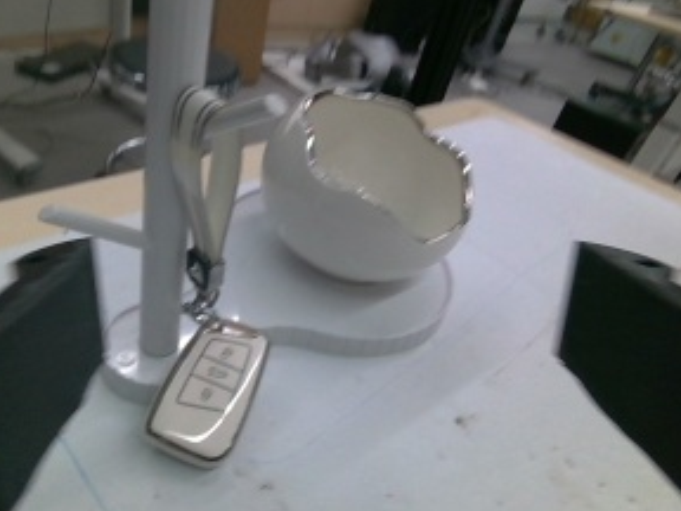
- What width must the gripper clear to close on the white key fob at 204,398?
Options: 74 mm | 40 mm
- 40 mm
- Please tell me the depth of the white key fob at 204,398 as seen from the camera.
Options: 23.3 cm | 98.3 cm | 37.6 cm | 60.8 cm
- 23.3 cm
